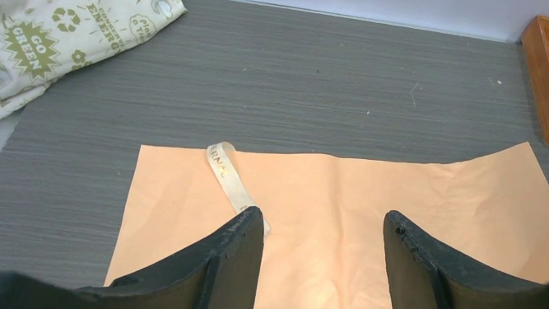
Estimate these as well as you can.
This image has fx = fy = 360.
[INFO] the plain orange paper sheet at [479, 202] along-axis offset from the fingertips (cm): 19.9
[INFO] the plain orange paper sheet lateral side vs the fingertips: right
